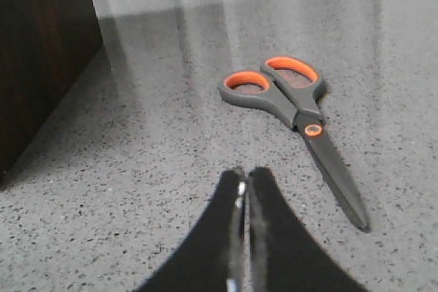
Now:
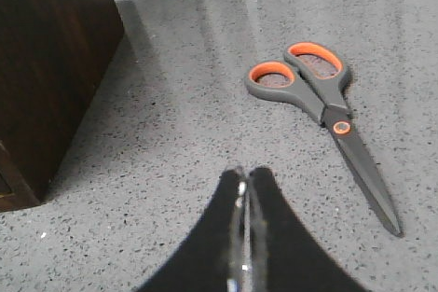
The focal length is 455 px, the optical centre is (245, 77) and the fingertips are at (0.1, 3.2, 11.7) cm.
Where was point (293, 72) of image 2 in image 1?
[268, 81]
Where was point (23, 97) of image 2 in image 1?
out of view
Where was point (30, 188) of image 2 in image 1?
out of view
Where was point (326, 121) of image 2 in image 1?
[298, 124]
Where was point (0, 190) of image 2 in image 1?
out of view
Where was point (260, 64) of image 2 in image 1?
[236, 73]
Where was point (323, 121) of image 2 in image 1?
[295, 125]
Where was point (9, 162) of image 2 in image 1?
out of view
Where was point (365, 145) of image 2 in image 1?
[336, 148]
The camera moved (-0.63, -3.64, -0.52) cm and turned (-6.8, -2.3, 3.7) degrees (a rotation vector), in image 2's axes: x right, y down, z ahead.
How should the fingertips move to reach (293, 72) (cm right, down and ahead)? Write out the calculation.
In image 1: (268, 81)
Lens distortion: small
Without the rotation = (268, 81) rotated by (6.8, 2.3, -3.7) degrees = (285, 25)
Shift in y = 25 - 72 = -47 px
Pixels from centre = 25 - 77 = -52 px
Depth = (focal length * move down - pixels from centre * move ahead) / shift = (455 * (-3.64) - (-52) * (-0.52)) / (-47) = (-1656.2 - 27.04) / (-47) = -1683.24 / (-47) = 35.8 cm
Right of the camera = (x - centre x) * depth / focal length = (293 - 245) * 35.8 / 455 = 3.8 cm
Down from the camera = (y - centre y) * depth / focal length = (72 - 77) * 35.8 / 455 = -0.4 cm
From the fingertips = (right, down, depth) - fingertips = (3.8, -0.4, 35.8) - (0.1, 3.2, 11.7) = (3.7, -3.6, 24.1) cm
Between the fingers? no
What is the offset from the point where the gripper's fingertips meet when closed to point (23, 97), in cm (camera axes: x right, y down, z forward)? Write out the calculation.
In image 1: out of view, so can't triangulate
Depth by eye ≈ 29.7 cm
Right of the camera = (x - centre x) * depth / focal length = (23 - 245) * 29.7 / 455 = -14.5 cm
Down from the camera = (y - centre y) * depth / focal length = (97 - 77) * 29.7 / 455 = 1.3 cm
From the fingertips = (right, down, depth) - fingertips = (-14.5, 1.3, 29.7) - (0.1, 3.2, 11.7) = (-14.6, -1.9, 18.0) cm
Between the fingers? no
